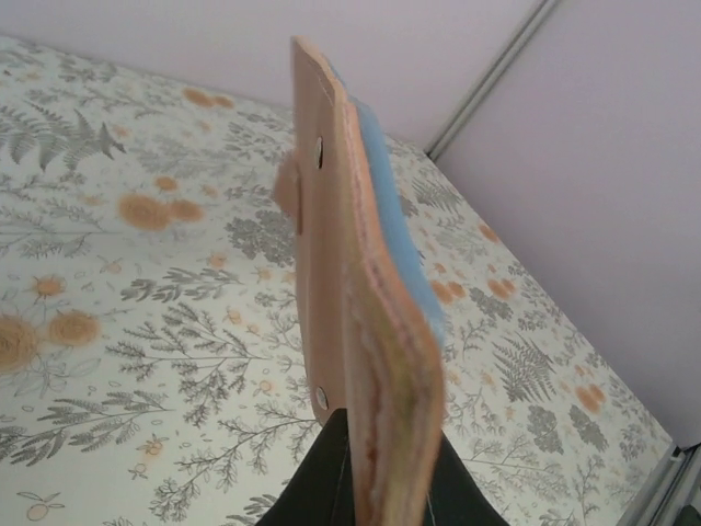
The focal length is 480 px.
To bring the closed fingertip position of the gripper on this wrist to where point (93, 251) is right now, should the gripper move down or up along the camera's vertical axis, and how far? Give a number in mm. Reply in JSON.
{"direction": "up", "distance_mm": 43}

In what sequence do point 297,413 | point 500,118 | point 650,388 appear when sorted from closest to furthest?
point 297,413, point 650,388, point 500,118

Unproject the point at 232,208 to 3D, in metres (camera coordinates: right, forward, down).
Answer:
(-0.124, 0.507, -0.057)

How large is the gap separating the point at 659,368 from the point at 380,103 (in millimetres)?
657

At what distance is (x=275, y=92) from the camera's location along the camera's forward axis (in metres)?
0.73

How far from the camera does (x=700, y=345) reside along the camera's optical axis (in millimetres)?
709

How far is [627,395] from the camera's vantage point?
0.70 meters

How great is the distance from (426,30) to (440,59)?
0.264ft

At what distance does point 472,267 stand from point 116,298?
514mm

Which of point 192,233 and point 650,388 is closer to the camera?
point 192,233

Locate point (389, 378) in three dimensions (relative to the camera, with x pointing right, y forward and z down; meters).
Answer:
(0.006, 0.071, 0.017)

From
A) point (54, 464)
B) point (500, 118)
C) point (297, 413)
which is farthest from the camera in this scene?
point (500, 118)

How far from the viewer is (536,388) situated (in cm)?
57.6

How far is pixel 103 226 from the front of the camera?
0.40 m

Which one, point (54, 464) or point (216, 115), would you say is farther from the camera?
point (216, 115)

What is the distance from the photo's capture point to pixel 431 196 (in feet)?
2.73

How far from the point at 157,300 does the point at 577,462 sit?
46.8cm

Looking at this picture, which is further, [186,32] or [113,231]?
[186,32]

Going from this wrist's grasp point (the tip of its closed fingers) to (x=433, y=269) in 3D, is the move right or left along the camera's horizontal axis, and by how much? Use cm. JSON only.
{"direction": "right", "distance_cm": 10.8}

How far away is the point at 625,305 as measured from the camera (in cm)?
77.9

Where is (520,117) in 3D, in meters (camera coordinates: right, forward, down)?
(0.331, 0.902, -0.282)

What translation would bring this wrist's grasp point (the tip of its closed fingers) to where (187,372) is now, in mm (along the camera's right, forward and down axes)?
(-123, 251, 44)

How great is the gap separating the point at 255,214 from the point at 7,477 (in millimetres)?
327

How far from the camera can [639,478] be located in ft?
1.82

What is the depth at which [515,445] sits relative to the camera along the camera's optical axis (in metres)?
0.48

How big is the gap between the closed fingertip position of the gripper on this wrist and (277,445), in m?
0.27

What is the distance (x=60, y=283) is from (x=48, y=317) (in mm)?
32
